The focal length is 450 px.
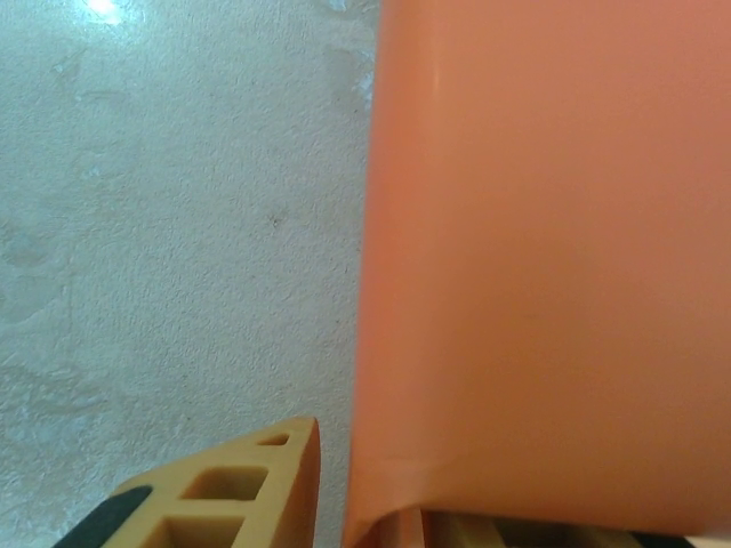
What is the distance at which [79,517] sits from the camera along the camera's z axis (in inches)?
4.55

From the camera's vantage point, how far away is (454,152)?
2.09 inches

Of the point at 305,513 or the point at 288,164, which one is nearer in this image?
the point at 305,513

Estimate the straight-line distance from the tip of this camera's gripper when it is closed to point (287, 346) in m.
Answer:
0.036

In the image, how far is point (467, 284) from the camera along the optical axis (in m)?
0.051

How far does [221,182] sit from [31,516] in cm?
10.2

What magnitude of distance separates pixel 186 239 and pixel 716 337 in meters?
0.117

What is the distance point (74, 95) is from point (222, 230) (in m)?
0.063

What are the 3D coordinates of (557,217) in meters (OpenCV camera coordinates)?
(0.023, -0.006, 0.051)

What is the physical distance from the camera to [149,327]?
12.2 centimetres

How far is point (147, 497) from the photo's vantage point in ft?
0.204

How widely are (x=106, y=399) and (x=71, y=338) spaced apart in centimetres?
2.0

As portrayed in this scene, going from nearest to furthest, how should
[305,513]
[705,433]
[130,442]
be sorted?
[705,433] < [305,513] < [130,442]

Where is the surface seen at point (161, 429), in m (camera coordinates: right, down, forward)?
(-0.053, 0.042, 0.118)

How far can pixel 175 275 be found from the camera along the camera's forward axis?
4.85 inches

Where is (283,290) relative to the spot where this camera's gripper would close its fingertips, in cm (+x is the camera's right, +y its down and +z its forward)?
(-2.2, -2.9, 2.7)

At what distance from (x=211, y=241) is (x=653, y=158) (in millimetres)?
105

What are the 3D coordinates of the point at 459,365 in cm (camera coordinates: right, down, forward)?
(1.1, 1.1, 5.1)

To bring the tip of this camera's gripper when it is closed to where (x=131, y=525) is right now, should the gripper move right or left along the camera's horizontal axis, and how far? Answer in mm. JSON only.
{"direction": "left", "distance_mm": 30}

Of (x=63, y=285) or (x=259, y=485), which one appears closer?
(x=259, y=485)

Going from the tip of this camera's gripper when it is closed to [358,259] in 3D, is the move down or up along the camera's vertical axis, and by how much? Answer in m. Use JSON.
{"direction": "up", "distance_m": 0.037}

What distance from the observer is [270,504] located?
60 mm

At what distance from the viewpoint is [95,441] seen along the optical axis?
118mm

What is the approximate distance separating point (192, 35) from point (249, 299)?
82 mm

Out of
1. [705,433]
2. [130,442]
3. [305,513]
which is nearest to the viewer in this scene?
[705,433]

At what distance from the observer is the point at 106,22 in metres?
0.135

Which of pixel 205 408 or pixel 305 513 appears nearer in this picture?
pixel 305 513
